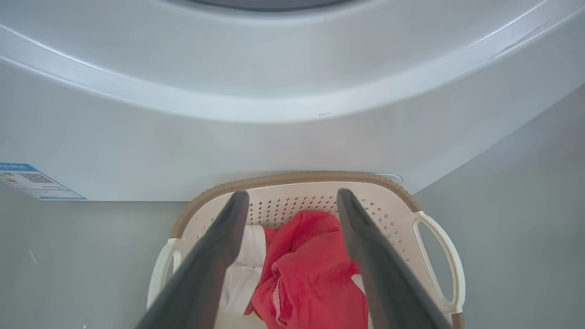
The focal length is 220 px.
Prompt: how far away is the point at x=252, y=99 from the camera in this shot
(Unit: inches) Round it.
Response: The depth of the point at x=252, y=99 is 8 in.

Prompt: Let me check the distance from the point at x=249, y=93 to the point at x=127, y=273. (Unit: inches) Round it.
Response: The Euclidean distance from the point at x=249, y=93 to the point at x=127, y=273 measures 13 in.

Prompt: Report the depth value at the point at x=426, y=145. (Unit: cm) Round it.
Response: The point at x=426, y=145 is at a depth of 27 cm.

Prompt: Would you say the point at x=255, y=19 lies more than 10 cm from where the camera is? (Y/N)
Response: Y

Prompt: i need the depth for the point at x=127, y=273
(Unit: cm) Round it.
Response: In camera coordinates, the point at x=127, y=273 has a depth of 32 cm.

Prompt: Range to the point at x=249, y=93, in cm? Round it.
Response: In this image, the depth of the point at x=249, y=93 is roughly 20 cm.

